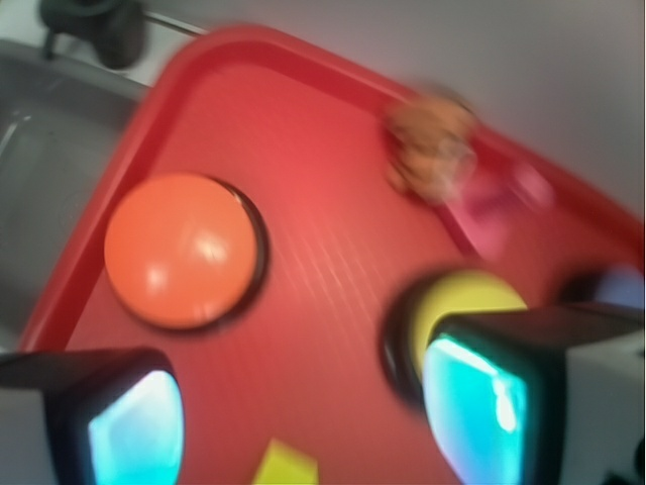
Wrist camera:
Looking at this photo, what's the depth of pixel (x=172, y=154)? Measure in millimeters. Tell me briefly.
The z-distance from the camera to pixel (x=172, y=154) is 199 mm.
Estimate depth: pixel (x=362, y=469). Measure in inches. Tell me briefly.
Relative to the camera, pixel (x=362, y=469) sits at a depth of 7.1 in.
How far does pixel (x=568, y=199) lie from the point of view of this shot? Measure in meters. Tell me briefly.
Pixel (x=568, y=199) appears at a camera distance of 0.218 m.
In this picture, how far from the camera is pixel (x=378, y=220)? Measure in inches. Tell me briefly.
The distance between the lens and pixel (x=378, y=220) is 8.1 in.
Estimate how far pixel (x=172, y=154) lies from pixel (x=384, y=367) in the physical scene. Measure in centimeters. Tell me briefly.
Taking depth into account, pixel (x=384, y=367) and pixel (x=172, y=154) are 17.8 cm apart.
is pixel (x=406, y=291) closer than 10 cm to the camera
Nope
